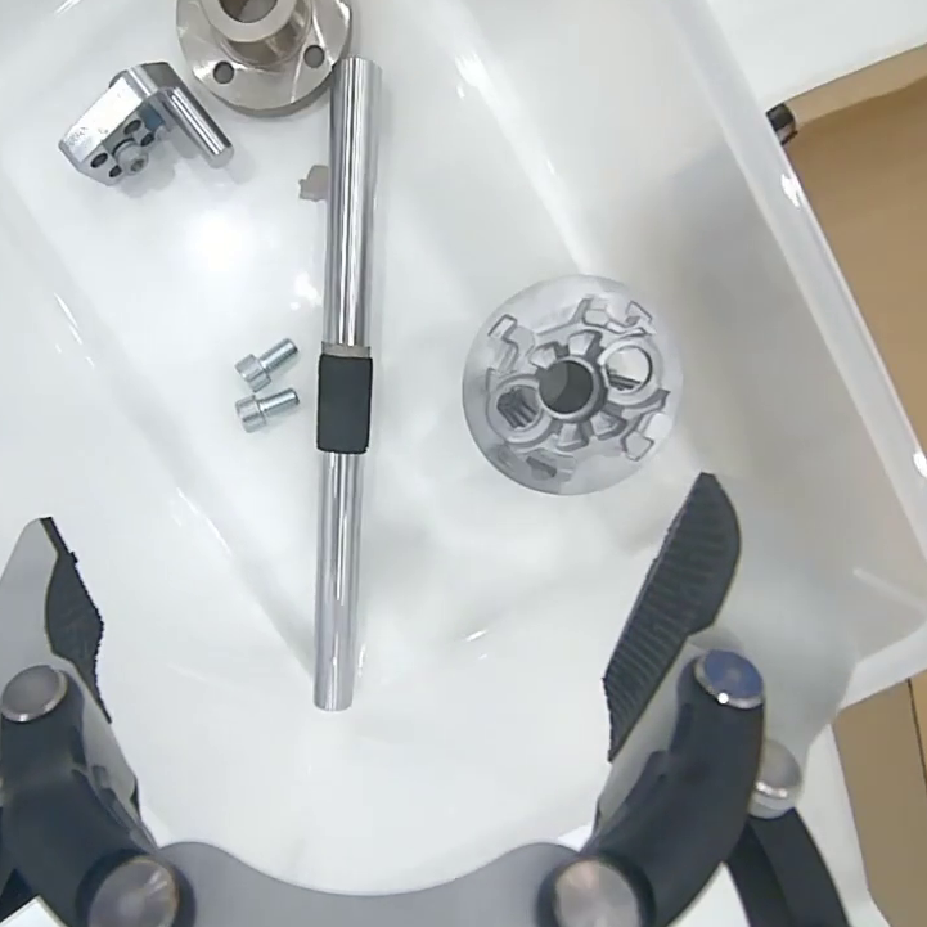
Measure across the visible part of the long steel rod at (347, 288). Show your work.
Actual size ≈ 24.0 cm
Endpoints: (334, 710), (355, 57)
Size in pixels = √((355 - 334)² + (710 - 57)²) = 653 px
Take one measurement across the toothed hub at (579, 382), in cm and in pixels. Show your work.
Actual size ≈ 5.5 cm
Endpoints: (477, 439), (661, 337)
Size in pixels = √((661 - 477)² + (439 - 337)²) = 210 px
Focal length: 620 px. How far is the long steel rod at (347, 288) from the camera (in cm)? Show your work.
Distance = focal length × actual size / size in pixels = 620 × 24.0 / 653 = 22.8 cm
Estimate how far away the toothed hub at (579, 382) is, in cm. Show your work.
Distance = focal length × actual size / size in pixels = 620 × 5.5 / 210 = 16.2 cm
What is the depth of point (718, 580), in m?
0.085
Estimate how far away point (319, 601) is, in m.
0.242
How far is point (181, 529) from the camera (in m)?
0.242
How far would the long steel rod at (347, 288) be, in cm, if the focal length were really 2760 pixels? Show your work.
Distance = focal length × actual size / size in pixels = 2760 × 24.0 / 653 = 101.4 cm
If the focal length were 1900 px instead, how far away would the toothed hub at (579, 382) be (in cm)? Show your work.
Distance = focal length × actual size / size in pixels = 1900 × 5.5 / 210 = 49.8 cm
